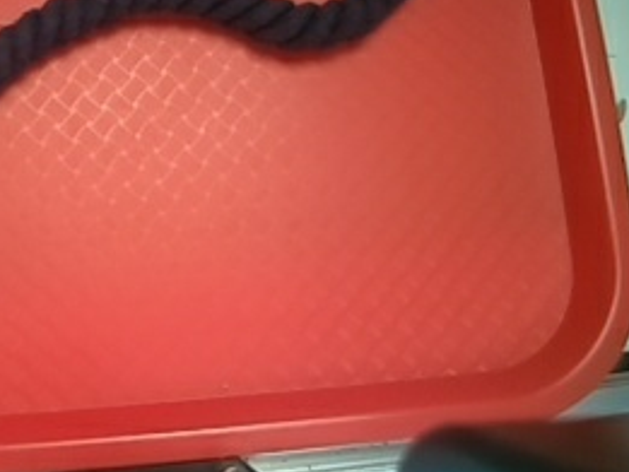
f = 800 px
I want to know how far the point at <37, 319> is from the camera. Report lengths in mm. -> 267mm
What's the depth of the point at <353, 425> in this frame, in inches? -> 11.0in
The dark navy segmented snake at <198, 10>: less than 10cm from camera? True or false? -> false
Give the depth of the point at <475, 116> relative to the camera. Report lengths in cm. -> 31.6cm
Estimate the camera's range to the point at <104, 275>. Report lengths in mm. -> 275mm
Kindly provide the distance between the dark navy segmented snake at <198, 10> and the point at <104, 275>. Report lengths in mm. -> 100mm
